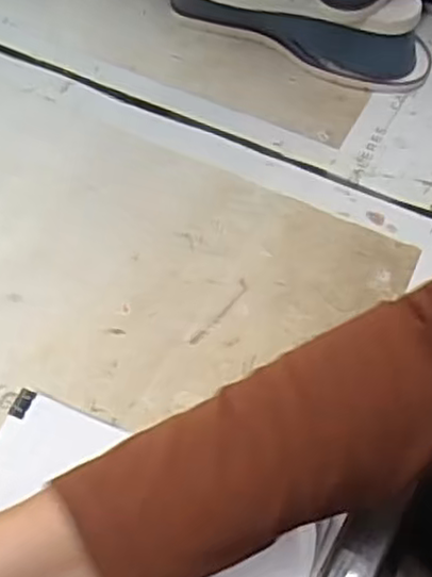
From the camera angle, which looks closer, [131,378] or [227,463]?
[227,463]

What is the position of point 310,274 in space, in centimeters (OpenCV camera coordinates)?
(6.9, -1.1, 53.5)

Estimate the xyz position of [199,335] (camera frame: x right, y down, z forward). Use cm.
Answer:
(-1.1, 3.3, 51.1)

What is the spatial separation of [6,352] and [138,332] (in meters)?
0.09

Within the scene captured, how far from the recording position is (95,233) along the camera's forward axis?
568mm

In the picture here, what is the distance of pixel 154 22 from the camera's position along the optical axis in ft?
2.32

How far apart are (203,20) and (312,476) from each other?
0.49 metres

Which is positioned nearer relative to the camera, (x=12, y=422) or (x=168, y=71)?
(x=12, y=422)

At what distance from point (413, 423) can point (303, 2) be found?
0.40m

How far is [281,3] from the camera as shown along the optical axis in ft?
2.03

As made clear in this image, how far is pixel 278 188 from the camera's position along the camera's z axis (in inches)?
22.87

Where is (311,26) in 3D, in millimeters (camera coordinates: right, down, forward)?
(82, -226, 625)

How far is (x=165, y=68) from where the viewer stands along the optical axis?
26.54 inches

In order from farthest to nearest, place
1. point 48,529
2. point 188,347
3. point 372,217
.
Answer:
1. point 372,217
2. point 188,347
3. point 48,529

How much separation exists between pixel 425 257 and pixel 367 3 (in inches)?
8.48

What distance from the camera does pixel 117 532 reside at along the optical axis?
0.30 meters

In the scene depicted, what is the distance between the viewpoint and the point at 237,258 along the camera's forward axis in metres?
0.55

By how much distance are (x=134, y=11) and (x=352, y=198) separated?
0.31 m

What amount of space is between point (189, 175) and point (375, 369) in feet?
0.94

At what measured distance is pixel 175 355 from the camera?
0.50 meters

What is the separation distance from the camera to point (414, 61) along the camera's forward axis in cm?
64.4

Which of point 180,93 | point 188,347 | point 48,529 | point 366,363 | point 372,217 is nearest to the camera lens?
point 48,529

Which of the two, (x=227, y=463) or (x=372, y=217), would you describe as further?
(x=372, y=217)
